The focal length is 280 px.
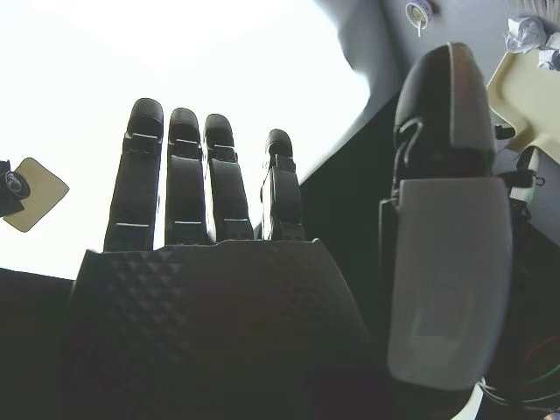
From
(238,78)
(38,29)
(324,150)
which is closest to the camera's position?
(38,29)

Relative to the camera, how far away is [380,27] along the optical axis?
0.496 meters

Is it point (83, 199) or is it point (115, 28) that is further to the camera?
point (83, 199)

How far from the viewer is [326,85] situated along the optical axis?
1.776 feet

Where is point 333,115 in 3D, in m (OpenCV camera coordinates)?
(0.112, -0.238, 0.597)

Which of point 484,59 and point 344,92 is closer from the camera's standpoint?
point 484,59

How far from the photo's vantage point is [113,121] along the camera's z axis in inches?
17.10

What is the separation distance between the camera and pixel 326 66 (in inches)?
20.19

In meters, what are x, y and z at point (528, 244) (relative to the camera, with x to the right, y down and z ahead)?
(0.619, 0.047, 0.665)

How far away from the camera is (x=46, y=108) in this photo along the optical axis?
1.258 ft

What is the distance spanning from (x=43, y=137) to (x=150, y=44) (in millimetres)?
217

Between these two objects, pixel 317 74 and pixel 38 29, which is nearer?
pixel 38 29

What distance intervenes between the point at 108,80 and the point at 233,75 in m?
0.189

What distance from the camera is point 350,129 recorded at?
64.3 cm

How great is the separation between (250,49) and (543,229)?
0.729 metres

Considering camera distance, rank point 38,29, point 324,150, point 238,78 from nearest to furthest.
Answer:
point 38,29
point 238,78
point 324,150

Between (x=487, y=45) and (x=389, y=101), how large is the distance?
0.961 feet

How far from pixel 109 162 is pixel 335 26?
1.492 ft

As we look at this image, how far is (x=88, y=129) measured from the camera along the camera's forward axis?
427 mm

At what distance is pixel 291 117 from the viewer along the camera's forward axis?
560 mm

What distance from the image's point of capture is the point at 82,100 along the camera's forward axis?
397 millimetres

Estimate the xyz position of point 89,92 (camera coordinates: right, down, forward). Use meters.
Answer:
(-0.283, -0.197, 0.395)

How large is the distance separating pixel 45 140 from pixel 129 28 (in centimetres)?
21.3
